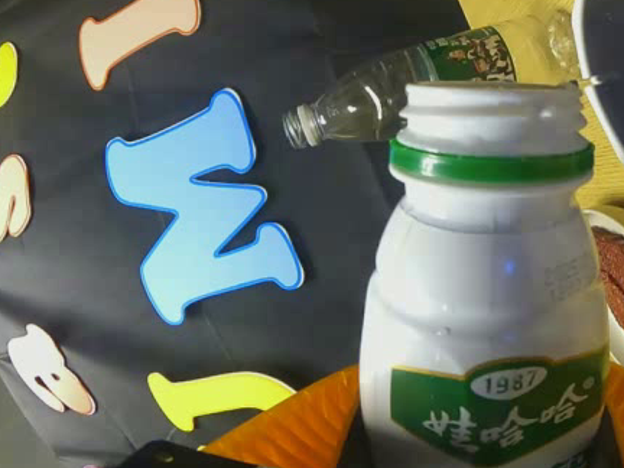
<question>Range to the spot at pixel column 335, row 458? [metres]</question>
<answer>Around 0.10 metres.</answer>
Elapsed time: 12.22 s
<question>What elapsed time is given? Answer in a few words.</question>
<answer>12.22 s</answer>
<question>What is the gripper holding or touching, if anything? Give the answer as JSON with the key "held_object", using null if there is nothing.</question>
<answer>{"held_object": "white bottle with a green label"}</answer>
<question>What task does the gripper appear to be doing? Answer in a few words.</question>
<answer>Picking up or moving a bottle</answer>
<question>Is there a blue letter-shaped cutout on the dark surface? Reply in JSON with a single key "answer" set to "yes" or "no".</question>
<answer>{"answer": "yes"}</answer>
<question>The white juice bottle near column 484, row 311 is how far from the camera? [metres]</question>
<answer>Its depth is about 0.08 metres.</answer>
